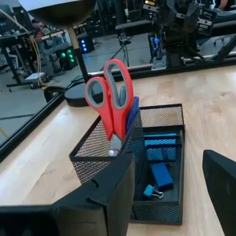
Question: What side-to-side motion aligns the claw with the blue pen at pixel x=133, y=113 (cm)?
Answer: Estimate: 3 centimetres left.

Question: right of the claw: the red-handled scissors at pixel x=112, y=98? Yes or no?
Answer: no

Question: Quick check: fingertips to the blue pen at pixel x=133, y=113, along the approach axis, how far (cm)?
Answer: 17 centimetres forward.

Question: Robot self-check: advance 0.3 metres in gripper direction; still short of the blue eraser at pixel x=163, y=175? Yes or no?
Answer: no

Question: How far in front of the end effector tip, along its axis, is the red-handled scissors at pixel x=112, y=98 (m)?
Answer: It's 0.17 metres.

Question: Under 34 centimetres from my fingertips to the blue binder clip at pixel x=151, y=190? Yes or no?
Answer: yes

